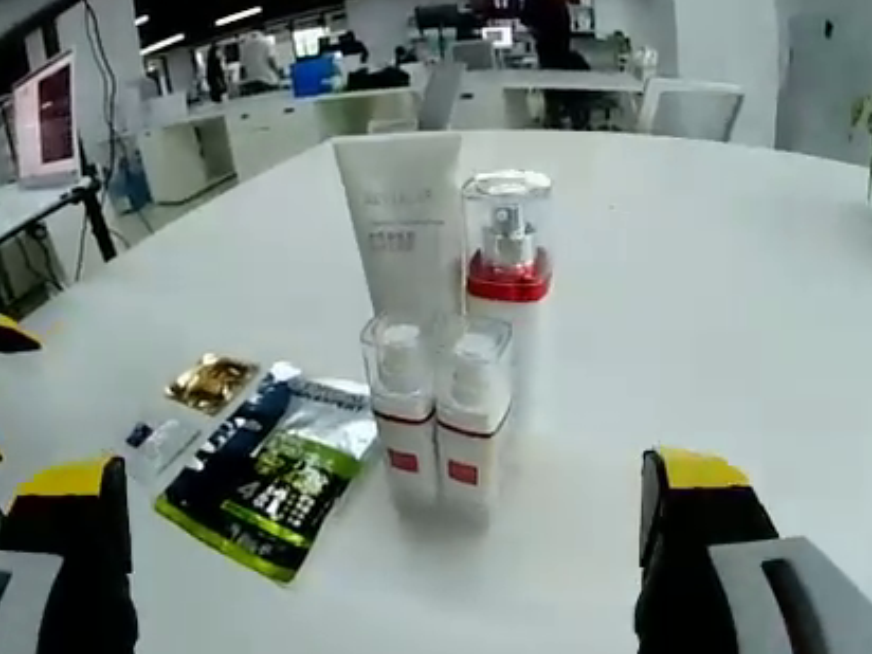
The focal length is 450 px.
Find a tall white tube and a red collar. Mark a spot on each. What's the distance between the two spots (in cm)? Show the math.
Tall white tube: pixel (401, 231), depth ≈ 20.8 cm
Red collar: pixel (509, 286), depth ≈ 19.0 cm
Offset in the image plane ≈ 5.3 cm
Depth offset = 20.8 - 19.0 = 1.8 cm
Total distance = √(offset in the image plane² + depth offset²) = √(5.3² + 1.8²) = 5.6 cm
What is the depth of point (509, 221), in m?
0.188
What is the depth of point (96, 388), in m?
0.358
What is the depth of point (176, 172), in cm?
341.0
